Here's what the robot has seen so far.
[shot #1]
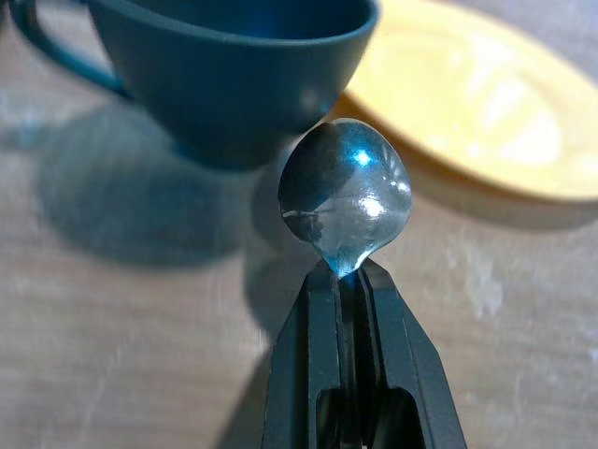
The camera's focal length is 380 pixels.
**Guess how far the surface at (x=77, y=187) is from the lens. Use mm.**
137

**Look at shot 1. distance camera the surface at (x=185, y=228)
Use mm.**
136

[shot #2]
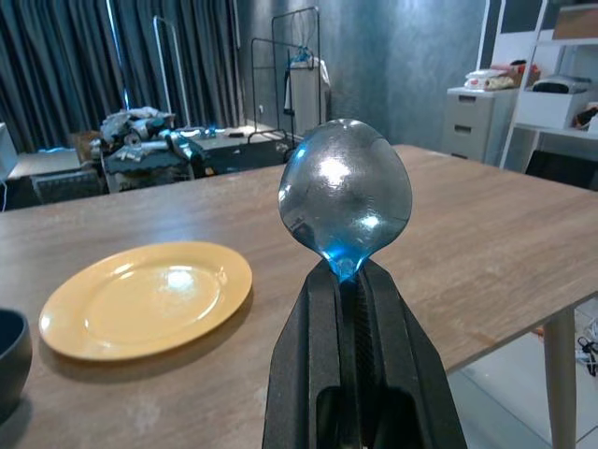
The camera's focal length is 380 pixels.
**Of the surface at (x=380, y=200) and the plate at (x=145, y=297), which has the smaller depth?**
surface at (x=380, y=200)

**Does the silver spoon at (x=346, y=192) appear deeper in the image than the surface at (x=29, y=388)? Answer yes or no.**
No.

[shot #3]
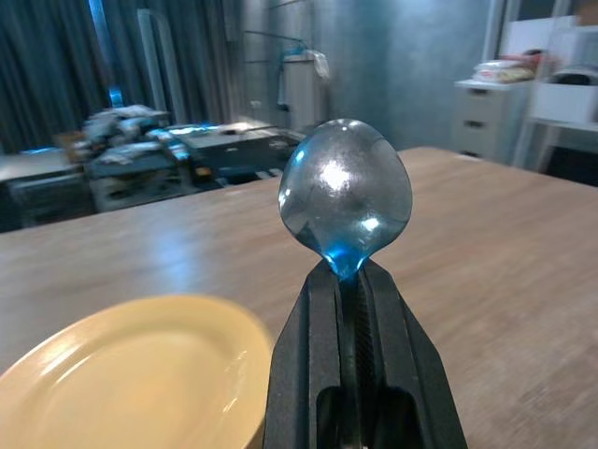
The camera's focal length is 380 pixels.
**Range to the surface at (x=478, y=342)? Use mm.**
323

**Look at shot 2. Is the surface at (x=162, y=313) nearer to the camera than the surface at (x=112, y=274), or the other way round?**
surface at (x=162, y=313)

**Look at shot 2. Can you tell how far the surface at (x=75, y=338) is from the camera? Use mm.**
338

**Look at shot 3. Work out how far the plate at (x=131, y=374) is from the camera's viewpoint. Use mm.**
299

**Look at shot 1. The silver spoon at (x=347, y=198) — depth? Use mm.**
104

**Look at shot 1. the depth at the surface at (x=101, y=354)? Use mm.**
104

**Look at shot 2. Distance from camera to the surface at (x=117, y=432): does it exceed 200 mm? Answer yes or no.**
Yes.

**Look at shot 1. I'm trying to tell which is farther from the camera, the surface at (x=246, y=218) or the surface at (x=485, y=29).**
surface at (x=485, y=29)

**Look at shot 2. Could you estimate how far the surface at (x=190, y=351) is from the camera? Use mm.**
340

